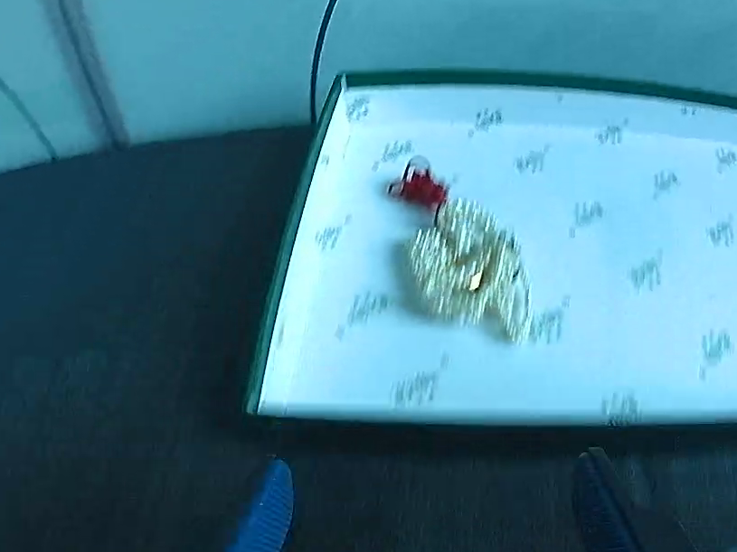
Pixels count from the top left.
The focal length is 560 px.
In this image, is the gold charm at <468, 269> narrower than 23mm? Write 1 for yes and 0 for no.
0
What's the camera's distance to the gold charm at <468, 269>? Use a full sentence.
The z-distance from the camera to the gold charm at <468, 269> is 23.2cm.
